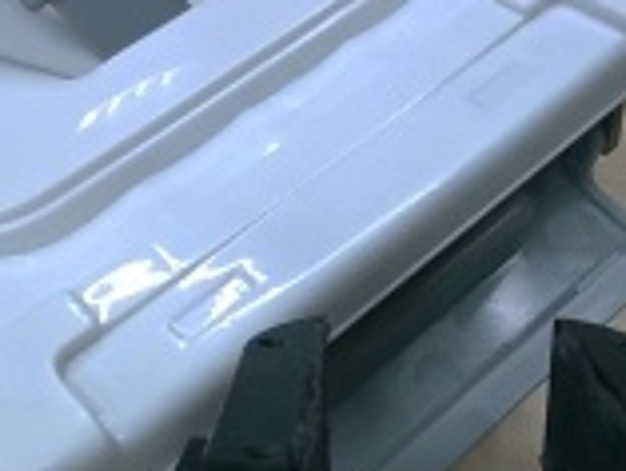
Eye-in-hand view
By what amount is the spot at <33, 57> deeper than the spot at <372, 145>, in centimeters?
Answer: Around 2.4 cm
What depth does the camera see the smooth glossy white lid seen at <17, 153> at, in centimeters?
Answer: Around 13.3 cm
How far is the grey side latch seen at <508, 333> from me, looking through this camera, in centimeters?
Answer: Around 14.0 cm
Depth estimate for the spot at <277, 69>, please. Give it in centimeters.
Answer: Around 13.7 cm
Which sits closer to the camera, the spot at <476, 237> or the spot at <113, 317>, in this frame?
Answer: The spot at <113, 317>
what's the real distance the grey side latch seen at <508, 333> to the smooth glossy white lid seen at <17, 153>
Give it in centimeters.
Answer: Around 8.1 cm
